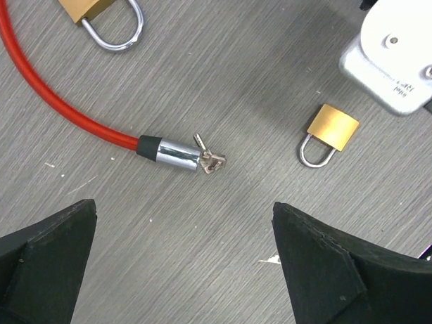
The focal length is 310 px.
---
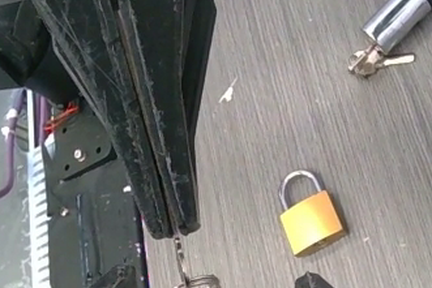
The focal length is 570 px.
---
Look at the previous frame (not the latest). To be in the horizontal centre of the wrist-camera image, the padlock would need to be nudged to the left.
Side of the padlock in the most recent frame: right.
